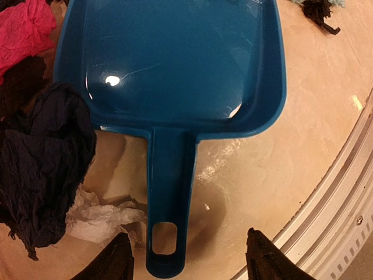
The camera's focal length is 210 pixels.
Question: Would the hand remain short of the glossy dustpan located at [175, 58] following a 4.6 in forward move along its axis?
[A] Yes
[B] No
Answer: [B]

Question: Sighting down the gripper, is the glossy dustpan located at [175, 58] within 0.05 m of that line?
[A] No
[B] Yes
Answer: [A]

